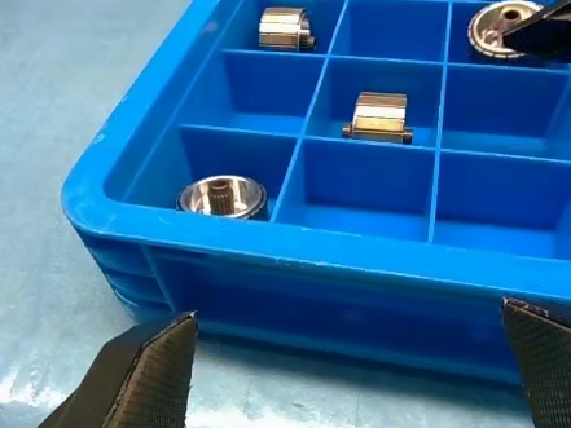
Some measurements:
The depth of the point at (566, 48) is 21.8 cm.
Between the point at (559, 238) and the point at (105, 255), the object deeper in the scene is the point at (559, 238).
The scene depth at the point at (456, 417) is 16.0 cm.
distance from the point at (105, 255) to the point at (409, 269) is roughly 9.3 cm
The distance from the camera to the point at (193, 242) is 14.1 cm.
When the point at (409, 269) and the point at (168, 269) are compared by distance to the camera, the closer is the point at (409, 269).
